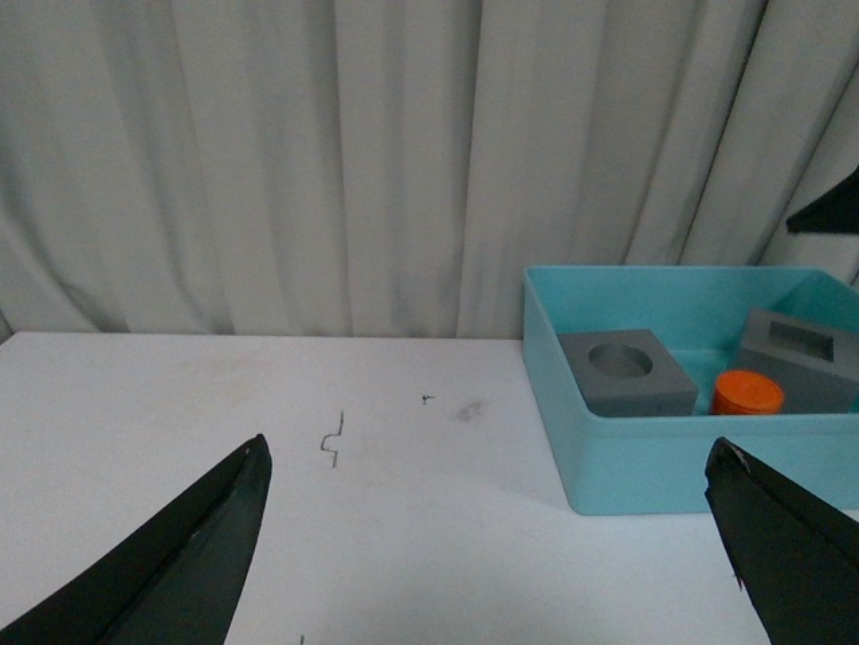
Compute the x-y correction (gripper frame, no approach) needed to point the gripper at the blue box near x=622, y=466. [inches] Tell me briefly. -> It's 4.9 inches to the right and 7.6 inches down.
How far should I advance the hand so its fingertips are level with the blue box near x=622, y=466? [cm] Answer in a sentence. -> The forward distance from the fingertips along the approach axis to the blue box near x=622, y=466 is 19.3 centimeters.
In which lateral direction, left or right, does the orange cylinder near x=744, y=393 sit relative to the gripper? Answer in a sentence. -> With the gripper as reference, the orange cylinder near x=744, y=393 sits to the right.
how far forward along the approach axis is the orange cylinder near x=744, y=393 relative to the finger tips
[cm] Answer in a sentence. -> The axial distance from the jaws to the orange cylinder near x=744, y=393 is 26.5 centimeters.
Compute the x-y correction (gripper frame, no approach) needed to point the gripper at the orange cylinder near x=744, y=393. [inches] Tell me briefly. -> You'd move 9.5 inches to the right and 7.3 inches down.
